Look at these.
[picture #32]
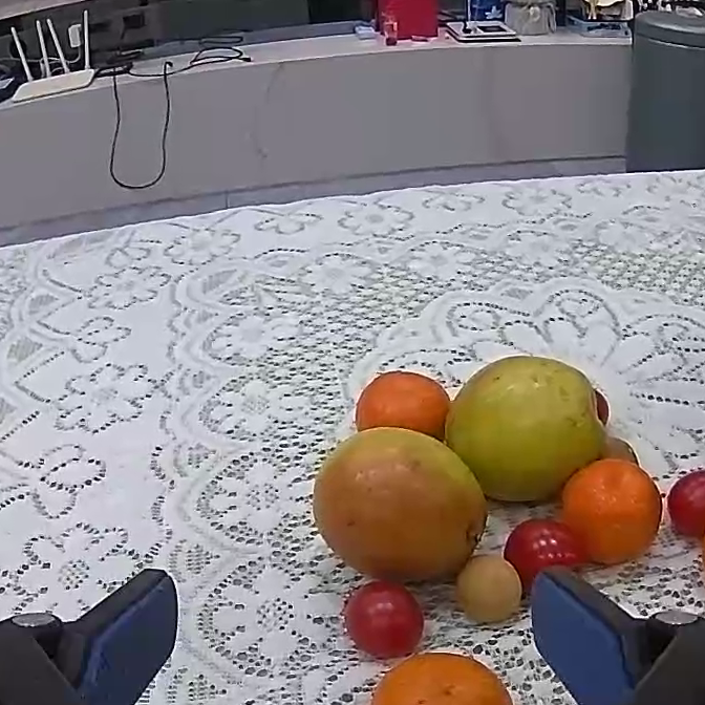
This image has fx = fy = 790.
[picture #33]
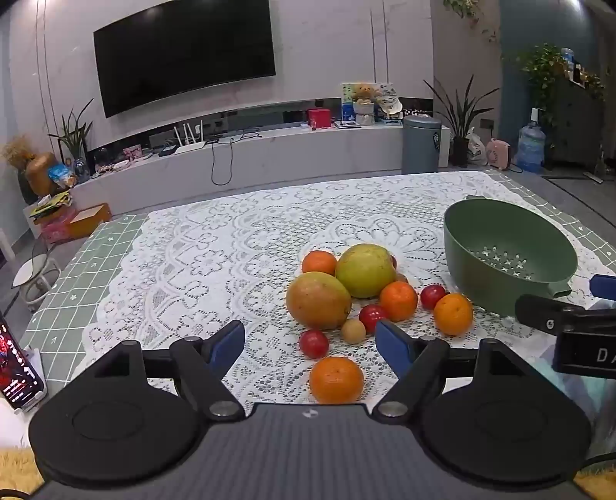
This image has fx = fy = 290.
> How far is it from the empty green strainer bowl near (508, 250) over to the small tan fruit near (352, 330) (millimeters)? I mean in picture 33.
298 mm
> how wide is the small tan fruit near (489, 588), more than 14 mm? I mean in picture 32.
yes
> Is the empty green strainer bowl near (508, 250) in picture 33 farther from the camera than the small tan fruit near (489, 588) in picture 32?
yes
